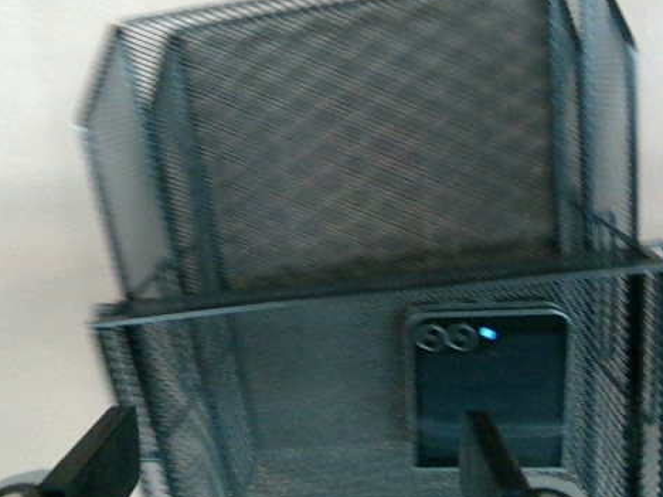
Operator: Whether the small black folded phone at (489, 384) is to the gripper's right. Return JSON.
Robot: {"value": true}
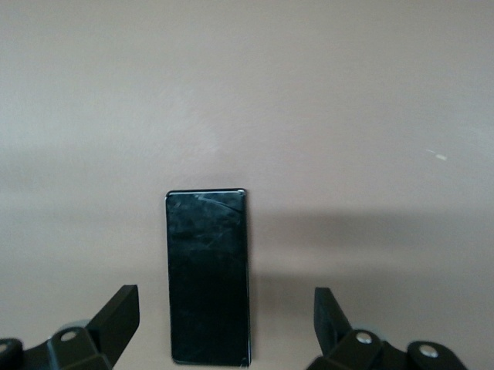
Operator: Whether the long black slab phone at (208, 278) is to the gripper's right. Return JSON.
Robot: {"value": false}
